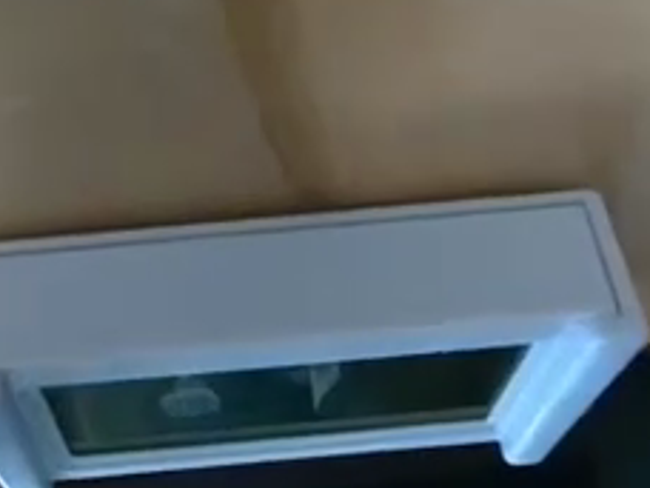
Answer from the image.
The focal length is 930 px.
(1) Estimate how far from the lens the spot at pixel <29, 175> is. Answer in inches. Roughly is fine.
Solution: 3 inches, roughly.
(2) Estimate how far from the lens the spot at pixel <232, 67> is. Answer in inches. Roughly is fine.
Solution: 3 inches, roughly.
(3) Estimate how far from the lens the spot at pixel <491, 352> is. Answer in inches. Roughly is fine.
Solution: 4 inches, roughly.
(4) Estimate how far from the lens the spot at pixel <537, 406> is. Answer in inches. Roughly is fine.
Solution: 4 inches, roughly.
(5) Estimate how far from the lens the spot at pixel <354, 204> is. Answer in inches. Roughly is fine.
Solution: 4 inches, roughly.
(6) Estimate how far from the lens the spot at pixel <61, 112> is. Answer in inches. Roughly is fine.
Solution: 3 inches, roughly.
